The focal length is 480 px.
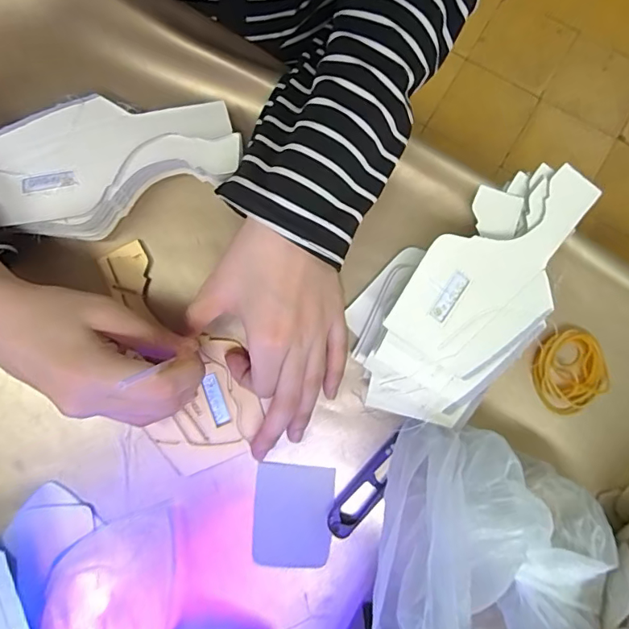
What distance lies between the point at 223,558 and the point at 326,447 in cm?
9.5

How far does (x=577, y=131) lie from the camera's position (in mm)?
986

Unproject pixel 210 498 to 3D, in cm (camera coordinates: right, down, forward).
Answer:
(-6.8, 11.8, 34.2)

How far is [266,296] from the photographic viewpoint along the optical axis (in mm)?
296

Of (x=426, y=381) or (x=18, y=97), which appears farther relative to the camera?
(x=18, y=97)

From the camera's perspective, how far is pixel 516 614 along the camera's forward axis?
0.261 metres

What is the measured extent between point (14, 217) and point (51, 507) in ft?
0.639

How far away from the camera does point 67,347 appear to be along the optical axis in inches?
10.63

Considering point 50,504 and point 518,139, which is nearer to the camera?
point 50,504

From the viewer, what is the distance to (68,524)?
34.7cm

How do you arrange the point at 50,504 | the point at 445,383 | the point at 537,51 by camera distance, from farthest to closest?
the point at 537,51
the point at 50,504
the point at 445,383

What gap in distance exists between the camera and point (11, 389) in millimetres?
356

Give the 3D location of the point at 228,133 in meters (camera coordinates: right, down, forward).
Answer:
(-0.061, -0.133, 0.336)

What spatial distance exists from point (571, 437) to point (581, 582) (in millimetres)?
91

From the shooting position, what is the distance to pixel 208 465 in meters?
0.342

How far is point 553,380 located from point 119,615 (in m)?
0.311

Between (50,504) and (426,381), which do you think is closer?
(426,381)

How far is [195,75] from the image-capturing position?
0.351 m

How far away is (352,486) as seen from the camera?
1.112 ft

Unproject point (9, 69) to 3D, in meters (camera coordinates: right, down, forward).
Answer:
(-0.239, -0.195, 0.368)

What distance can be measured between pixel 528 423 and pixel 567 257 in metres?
0.121

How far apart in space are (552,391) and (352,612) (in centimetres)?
19.4

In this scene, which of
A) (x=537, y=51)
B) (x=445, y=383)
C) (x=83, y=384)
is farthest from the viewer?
(x=537, y=51)
